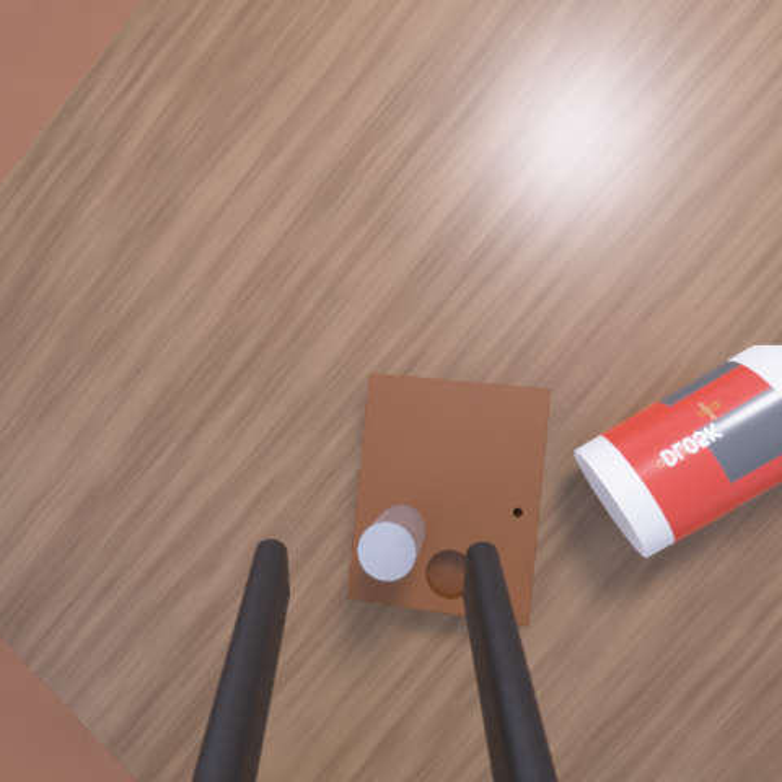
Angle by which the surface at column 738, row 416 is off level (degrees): 20
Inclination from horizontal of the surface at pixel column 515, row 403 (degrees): 0
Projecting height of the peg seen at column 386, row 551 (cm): 6
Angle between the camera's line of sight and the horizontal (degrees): 82
